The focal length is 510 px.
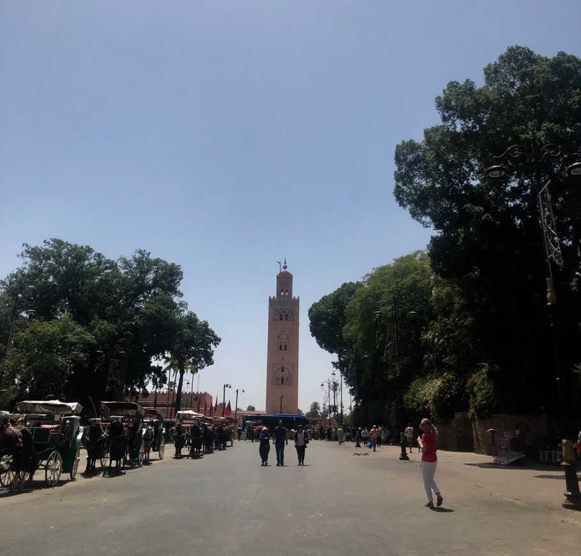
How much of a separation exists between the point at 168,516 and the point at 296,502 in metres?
2.80

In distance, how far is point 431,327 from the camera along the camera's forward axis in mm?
33156

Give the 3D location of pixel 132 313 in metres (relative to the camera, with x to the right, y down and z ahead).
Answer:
(-14.13, 3.17, 45.69)

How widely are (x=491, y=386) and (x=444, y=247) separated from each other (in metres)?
6.70

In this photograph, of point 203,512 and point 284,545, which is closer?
point 284,545

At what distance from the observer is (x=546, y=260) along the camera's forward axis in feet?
41.1

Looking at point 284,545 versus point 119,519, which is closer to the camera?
point 284,545

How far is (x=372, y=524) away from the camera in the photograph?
8117 mm

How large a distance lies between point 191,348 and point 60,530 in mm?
50252

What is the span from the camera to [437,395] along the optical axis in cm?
3088

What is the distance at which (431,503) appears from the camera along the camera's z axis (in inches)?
380

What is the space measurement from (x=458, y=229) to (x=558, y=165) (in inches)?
184

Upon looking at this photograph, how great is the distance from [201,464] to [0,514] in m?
12.6

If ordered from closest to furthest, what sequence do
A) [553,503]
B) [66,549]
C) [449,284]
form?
[66,549] < [553,503] < [449,284]

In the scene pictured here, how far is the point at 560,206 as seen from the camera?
21.6 m

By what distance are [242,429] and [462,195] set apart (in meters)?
48.1

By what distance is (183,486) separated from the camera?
13.4 metres

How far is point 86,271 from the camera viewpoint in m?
46.5

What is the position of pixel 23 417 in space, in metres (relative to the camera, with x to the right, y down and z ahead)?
(-7.47, 3.91, 14.31)

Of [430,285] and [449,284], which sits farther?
[430,285]

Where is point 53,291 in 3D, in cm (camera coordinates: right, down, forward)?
(-2102, 116, 4528)

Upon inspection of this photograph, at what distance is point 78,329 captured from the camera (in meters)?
40.5

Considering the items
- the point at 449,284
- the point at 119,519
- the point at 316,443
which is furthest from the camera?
the point at 316,443
